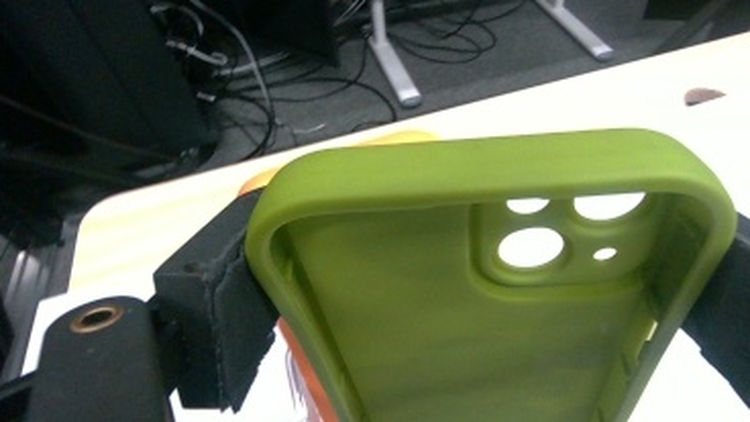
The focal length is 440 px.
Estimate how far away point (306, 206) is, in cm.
6.4
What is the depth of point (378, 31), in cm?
156.0
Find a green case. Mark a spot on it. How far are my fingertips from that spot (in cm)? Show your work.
Where the fingertips would meet: pixel (469, 208), depth ≈ 11.4 cm
Green case: pixel (451, 337), depth ≈ 9.5 cm
Ahead = object depth - fingertip depth = 9.5 - 11.4 = -1.9 cm
Right of the fingertips ≈ -0.5 cm
Down from the fingertips ≈ 2.6 cm
Distance = √(ahead² + right² + down²) = √((-1.9)² + (-0.5)² + 2.6²) = 3.3 cm
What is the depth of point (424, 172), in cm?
6.5
